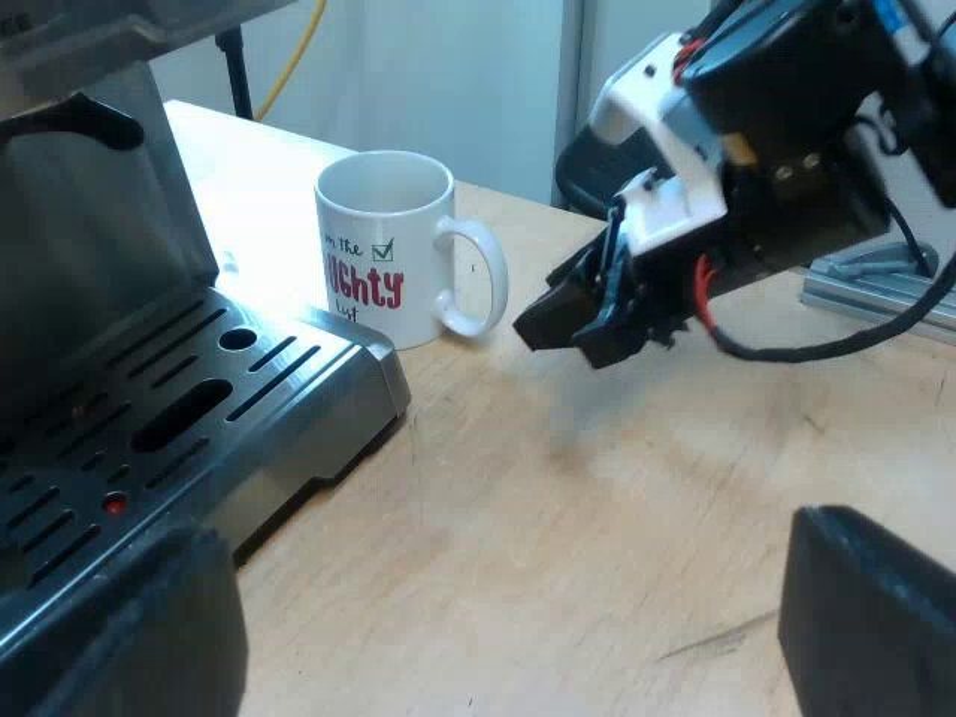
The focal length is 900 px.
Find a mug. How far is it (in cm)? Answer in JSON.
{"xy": [381, 247], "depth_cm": 50.4}
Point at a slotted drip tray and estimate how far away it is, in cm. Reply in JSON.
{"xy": [224, 389], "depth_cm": 43.9}
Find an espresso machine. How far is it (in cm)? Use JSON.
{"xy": [90, 224], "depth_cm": 43.2}
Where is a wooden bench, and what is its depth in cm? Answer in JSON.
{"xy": [598, 523], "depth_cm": 44.3}
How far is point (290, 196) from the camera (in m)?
0.700
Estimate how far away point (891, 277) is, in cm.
58.2
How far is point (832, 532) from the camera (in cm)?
10.6
